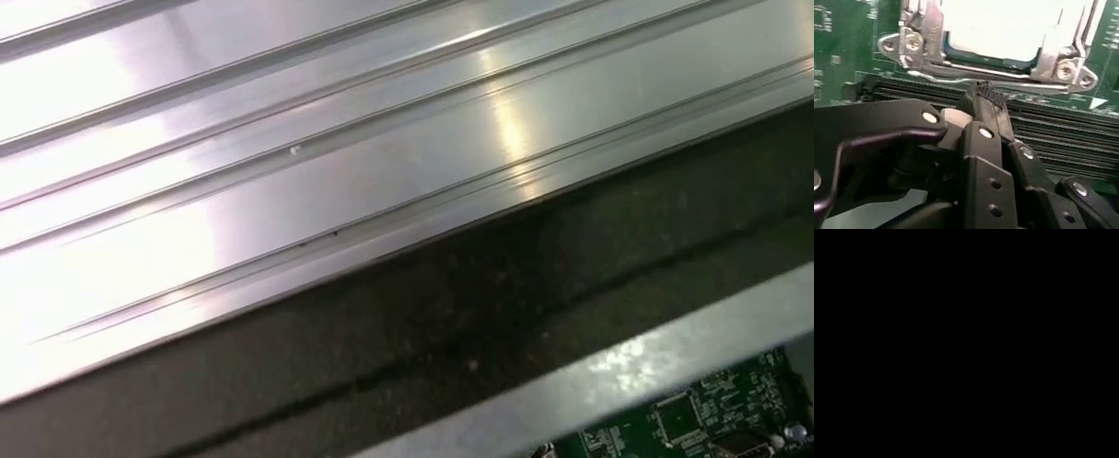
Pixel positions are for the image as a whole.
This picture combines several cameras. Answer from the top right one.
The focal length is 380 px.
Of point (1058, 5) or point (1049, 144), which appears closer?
point (1058, 5)

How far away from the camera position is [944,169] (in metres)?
0.111

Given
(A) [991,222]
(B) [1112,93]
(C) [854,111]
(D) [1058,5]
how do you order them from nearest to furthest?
(A) [991,222] → (C) [854,111] → (D) [1058,5] → (B) [1112,93]

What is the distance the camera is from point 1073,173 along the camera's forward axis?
200 mm

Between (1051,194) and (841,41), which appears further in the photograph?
(841,41)

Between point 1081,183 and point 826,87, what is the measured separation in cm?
13.1

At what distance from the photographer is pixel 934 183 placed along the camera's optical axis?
0.364 feet

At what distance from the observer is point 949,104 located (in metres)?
0.185

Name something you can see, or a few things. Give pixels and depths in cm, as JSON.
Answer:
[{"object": "cpu", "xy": [1003, 0], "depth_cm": 15.5}]

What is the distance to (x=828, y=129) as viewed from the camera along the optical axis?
86 mm

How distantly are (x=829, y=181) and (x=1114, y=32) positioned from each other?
14.0cm

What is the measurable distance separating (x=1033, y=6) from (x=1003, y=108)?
4.4cm

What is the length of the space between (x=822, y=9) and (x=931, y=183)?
0.105 meters

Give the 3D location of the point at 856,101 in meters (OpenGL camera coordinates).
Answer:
(-0.051, 0.006, -0.170)

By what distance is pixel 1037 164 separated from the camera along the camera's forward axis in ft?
0.404

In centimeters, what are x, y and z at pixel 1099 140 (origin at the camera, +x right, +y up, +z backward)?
(6.6, -1.3, -18.9)

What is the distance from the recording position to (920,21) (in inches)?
6.42

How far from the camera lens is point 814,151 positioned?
0.254 feet
